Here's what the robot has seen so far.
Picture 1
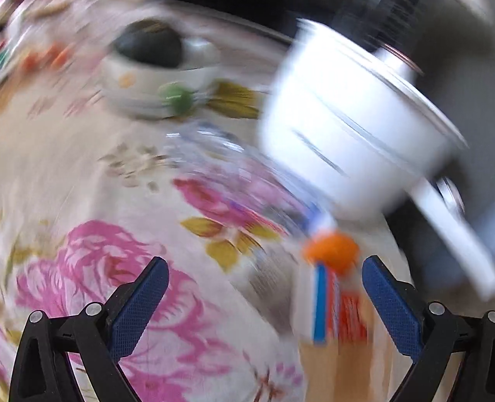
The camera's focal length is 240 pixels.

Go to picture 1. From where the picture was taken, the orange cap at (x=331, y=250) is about 0.19 m away.
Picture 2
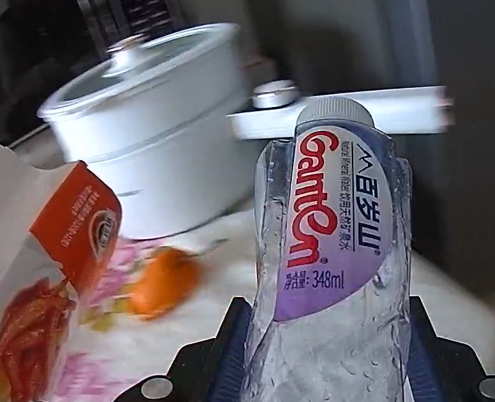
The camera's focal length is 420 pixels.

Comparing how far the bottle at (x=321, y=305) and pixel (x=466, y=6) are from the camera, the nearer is the bottle at (x=321, y=305).
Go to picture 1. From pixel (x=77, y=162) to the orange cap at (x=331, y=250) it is 0.27 m.
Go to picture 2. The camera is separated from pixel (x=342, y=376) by 0.08 m.
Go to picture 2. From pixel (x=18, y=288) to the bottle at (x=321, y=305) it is 0.12 m.
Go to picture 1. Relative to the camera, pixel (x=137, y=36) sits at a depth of 0.22 m.
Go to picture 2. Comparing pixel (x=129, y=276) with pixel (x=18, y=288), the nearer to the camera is pixel (x=18, y=288).
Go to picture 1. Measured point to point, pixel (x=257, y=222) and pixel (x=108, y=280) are 0.15 m apart.
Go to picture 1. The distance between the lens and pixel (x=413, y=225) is 0.40 m.
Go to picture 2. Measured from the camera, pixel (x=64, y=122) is 0.39 m away.
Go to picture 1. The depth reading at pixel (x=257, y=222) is 0.24 m.
